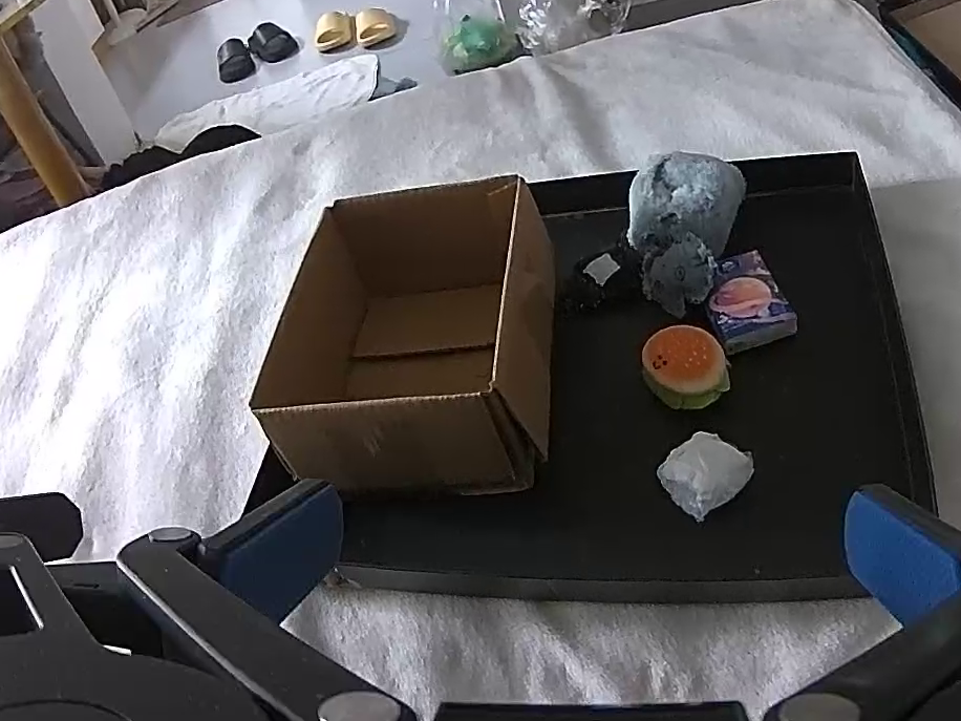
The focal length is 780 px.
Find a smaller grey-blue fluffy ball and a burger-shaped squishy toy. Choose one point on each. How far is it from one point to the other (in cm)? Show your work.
Smaller grey-blue fluffy ball: pixel (676, 270), depth: about 52.0 cm
Burger-shaped squishy toy: pixel (684, 366), depth: about 46.5 cm
Offset in the image plane: about 6.0 cm
Depth offset = 52.0 - 46.5 = 5.5 cm
Distance = sqrt(offset in the image plane^2 + depth offset^2) = sqrt(6.0^2 + 5.5^2) = 8.1 cm
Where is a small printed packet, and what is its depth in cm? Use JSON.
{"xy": [752, 298], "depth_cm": 50.3}
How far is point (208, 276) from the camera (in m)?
0.697
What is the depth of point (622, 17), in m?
1.598
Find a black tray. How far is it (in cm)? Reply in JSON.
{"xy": [897, 341], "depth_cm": 45.6}
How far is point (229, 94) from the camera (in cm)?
202.6
